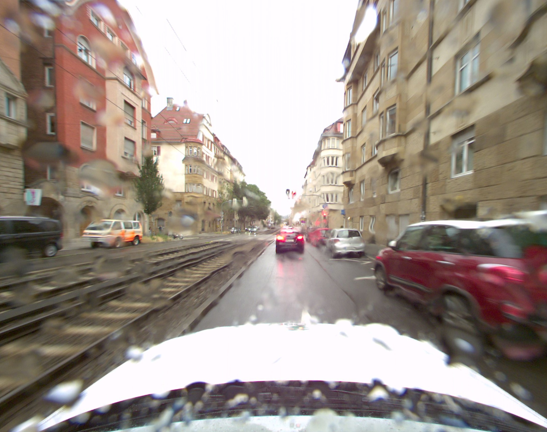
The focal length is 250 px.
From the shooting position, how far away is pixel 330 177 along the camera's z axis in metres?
44.5

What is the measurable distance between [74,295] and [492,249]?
7309 millimetres

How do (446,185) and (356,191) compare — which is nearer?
(446,185)

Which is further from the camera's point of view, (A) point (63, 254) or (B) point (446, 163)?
(A) point (63, 254)

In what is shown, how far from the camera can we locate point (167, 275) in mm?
7952

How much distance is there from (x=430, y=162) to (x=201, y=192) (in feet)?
134

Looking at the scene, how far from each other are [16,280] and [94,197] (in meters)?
17.6

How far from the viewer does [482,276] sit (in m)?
2.79

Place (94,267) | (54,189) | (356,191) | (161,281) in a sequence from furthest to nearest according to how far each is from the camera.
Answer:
1. (356,191)
2. (54,189)
3. (94,267)
4. (161,281)

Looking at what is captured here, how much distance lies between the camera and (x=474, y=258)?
2.97 meters

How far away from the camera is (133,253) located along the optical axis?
12.9m

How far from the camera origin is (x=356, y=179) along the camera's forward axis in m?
24.5

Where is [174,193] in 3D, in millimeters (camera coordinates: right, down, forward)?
(-17752, -3992, 46383)

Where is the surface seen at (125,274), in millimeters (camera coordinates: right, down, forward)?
(-4376, 1741, 7573)

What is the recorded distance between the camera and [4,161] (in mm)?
15192

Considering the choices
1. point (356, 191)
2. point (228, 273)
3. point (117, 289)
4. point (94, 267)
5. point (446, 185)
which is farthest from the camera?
point (356, 191)

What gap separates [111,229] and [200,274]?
11.7 metres

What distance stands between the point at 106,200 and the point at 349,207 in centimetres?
2353

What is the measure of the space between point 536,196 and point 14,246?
18.8 meters

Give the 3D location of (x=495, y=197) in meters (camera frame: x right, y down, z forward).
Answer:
(7.26, -0.59, 7.85)

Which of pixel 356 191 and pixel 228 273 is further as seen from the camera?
pixel 356 191

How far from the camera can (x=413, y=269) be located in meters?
4.20

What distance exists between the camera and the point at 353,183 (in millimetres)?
24750
